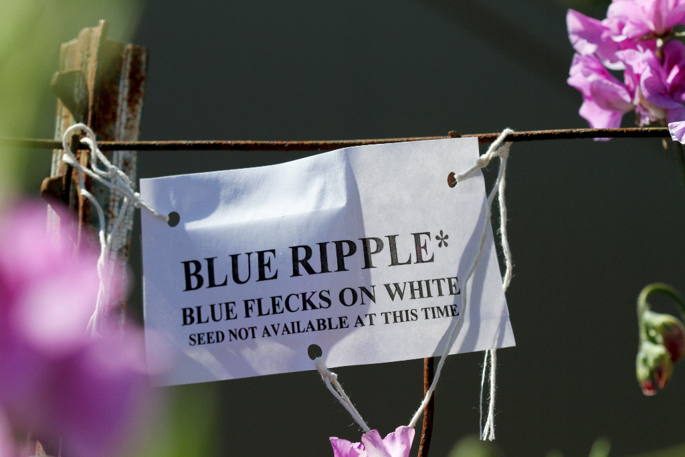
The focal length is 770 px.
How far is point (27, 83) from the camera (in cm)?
11.4
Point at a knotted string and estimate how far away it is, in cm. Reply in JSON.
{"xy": [457, 325], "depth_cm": 22.9}
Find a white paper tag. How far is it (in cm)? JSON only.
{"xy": [318, 261], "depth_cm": 23.7}
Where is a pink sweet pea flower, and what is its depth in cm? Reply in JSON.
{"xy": [599, 92], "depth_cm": 26.7}
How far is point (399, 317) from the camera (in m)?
0.237
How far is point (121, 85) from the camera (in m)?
0.251
